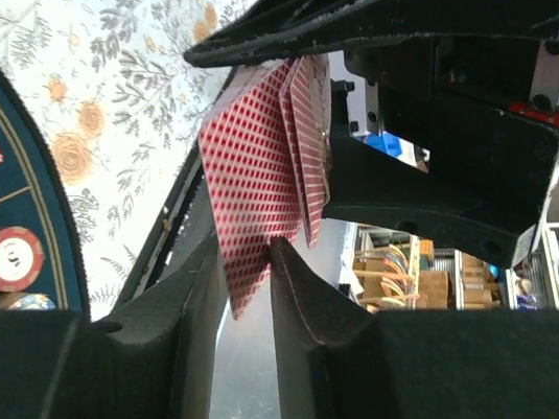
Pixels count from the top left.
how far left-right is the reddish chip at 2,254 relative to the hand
Left 148 mm
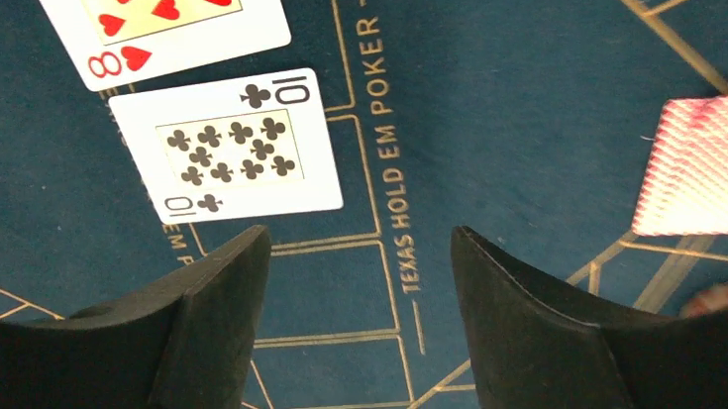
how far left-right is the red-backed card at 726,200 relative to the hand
Right 154 mm
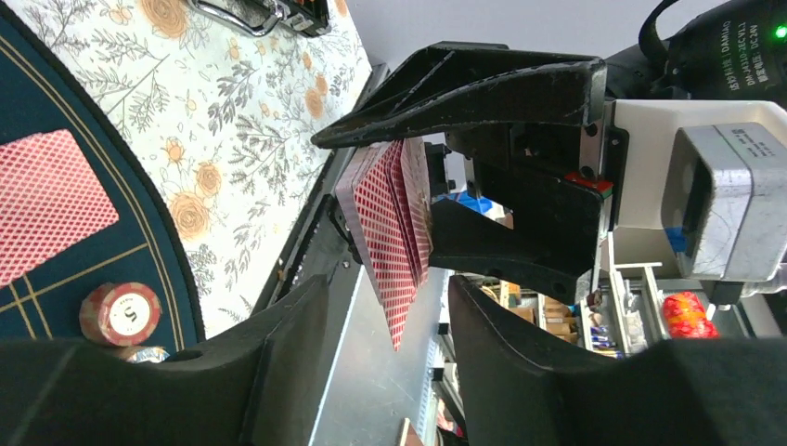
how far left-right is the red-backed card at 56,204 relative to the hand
Left 201 mm
